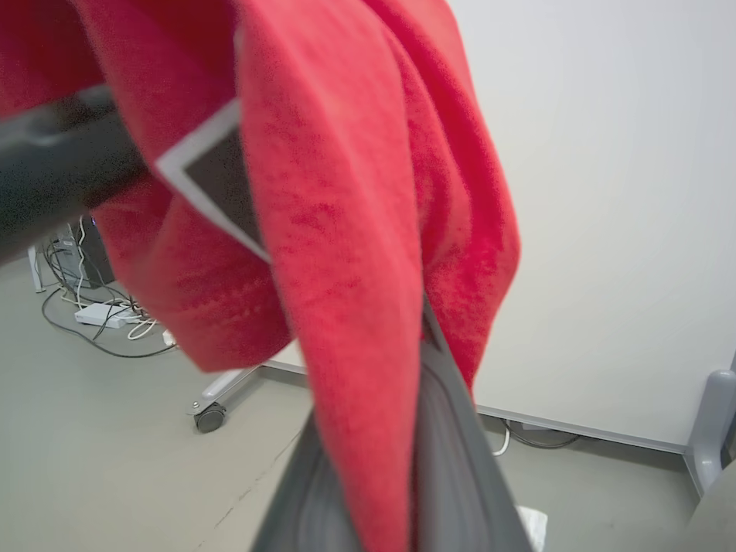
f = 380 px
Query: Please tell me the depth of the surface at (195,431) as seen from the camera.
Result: 0.863 m
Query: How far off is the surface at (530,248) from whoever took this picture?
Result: 0.596 m
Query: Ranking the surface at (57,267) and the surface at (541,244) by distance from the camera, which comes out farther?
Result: the surface at (57,267)
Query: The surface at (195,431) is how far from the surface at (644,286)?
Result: 0.927 m
